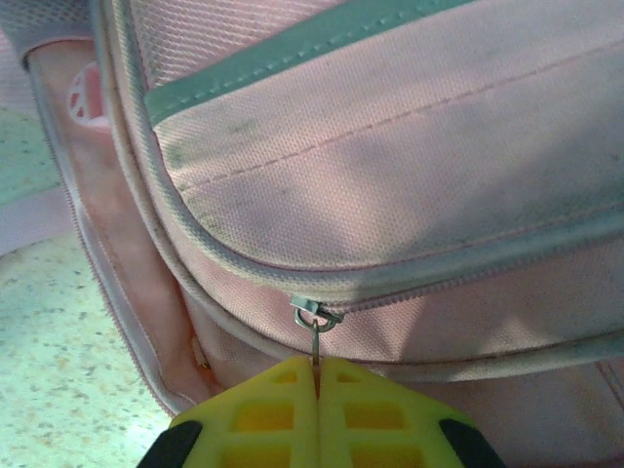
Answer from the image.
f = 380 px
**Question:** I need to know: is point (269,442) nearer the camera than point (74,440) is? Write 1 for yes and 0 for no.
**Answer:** 1

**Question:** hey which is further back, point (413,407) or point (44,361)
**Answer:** Point (44,361).

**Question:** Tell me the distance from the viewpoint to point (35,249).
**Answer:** About 7.8 in.

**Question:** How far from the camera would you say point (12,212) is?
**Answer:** About 7.8 in.

